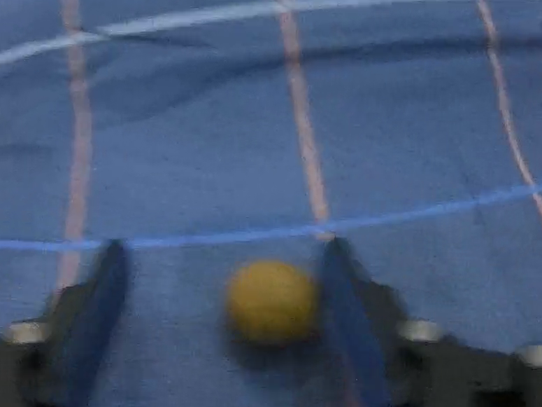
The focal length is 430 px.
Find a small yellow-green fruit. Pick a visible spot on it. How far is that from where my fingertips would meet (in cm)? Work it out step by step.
Where the fingertips would meet: pixel (221, 252), depth ~ 13.1 cm
Small yellow-green fruit: pixel (271, 298), depth ~ 11.5 cm
Forward = object depth - fingertip depth = 11.5 - 13.1 = -1.6 cm
Right of the fingertips ~ 1.4 cm
Down from the fingertips ~ 1.0 cm
Straight-line distance = sqrt(forward**2 + right**2 + down**2) = sqrt((-1.6)**2 + 1.4**2 + 1.0**2) = 2.3 cm
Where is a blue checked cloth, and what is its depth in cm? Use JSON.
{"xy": [217, 96], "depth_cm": 17.6}
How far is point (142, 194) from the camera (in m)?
0.165
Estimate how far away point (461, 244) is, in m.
0.137
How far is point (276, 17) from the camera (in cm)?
17.4
